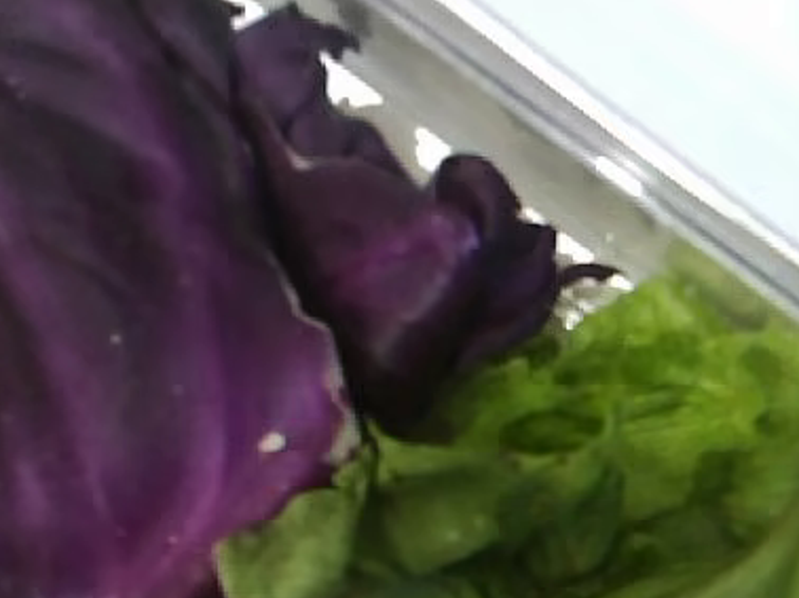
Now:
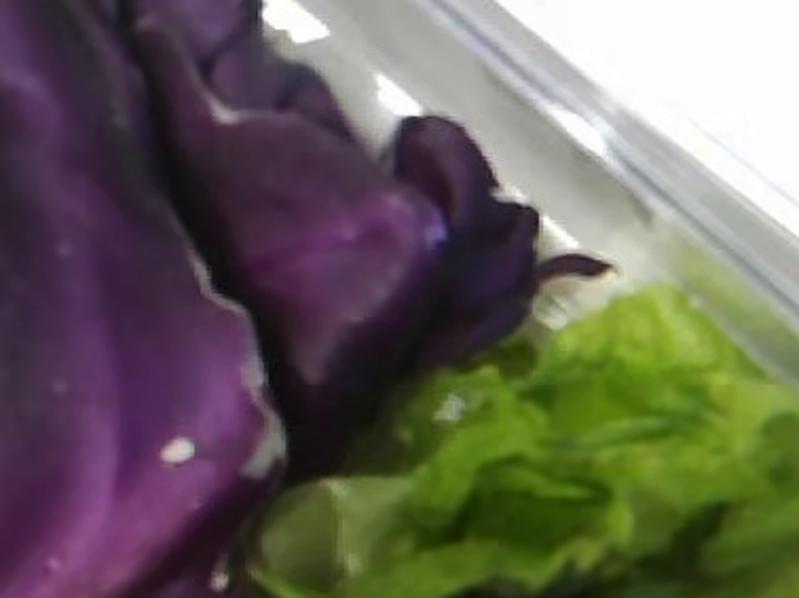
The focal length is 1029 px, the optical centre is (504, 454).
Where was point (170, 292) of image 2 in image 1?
[267, 314]
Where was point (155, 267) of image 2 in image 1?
[256, 295]
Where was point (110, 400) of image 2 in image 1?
[219, 401]
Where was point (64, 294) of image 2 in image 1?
[184, 318]
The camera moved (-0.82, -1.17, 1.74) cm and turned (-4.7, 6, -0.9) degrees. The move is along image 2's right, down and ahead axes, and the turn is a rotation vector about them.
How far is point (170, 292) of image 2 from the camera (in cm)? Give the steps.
Match in image 1: (267, 314)
Lens distortion: small
With the camera's turn undone = (267, 314) rotated by (4.7, -6, 0.9) degrees = (149, 216)
Disparity in y = 216 - 292 = -76 px
Pixels from centre = 216 - 454 = -238 px
Depth = (focal length × move down - pixels from centre × move ahead) / disparity = (1029 × (-1.17) - (-238) × 1.74) / (-76) = (-1203.93 - (-414.12)) / (-76) = -789.81 / (-76) = 10.4 cm
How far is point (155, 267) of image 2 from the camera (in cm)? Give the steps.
Match in image 1: (256, 295)
Lens distortion: small
With the camera's turn undone = (256, 295) rotated by (4.7, -6, 0.9) degrees = (137, 196)
Disparity in y = 196 - 267 = -71 px
Pixels from centre = 196 - 454 = -258 px
Depth = (focal length × move down - pixels from centre × move ahead) / disparity = (1029 × (-1.17) - (-258) × 1.74) / (-71) = (-1203.93 - (-448.92)) / (-71) = -755.01 / (-71) = 10.6 cm
